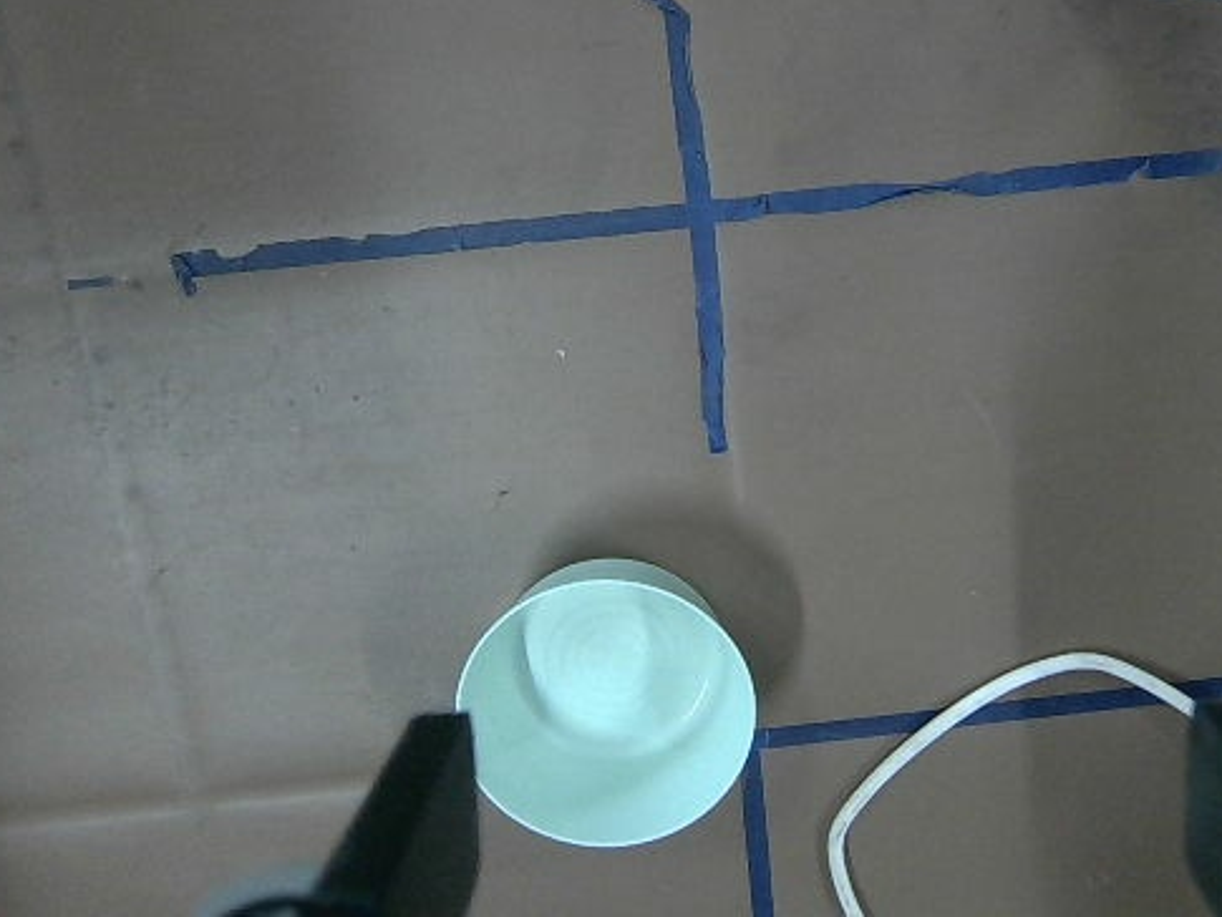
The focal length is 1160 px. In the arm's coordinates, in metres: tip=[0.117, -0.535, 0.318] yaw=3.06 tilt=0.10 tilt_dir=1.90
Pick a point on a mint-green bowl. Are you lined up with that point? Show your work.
Mint-green bowl: pixel (608, 701)
Where the gripper would land: (739, 315)
Gap right in the image ≈ -0.059 m
Gap up in the image ≈ -0.171 m
Image right, in the arm's axes = (cos(yaw), sin(yaw)) = (cos(3.06), sin(3.06)) = (-0.997, 0.082)
Image up, in the arm's axes = (-sin(yaw), cos(yaw)) = (-0.082, -0.997)
Move = gap right × image right + gap up × image up = -0.059 × (-0.997, 0.082) + (-0.171) × (-0.082, -0.997) = (0.073, 0.166) m
Goal = tip + move = (0.117, -0.535) + (0.073, 0.166) = (0.190, -0.369) m
Length of the move = √(0.073² + 0.166²) = 0.181 m
Lined up (within 0.02 m)? 0.181 ≥ 0.02, so no
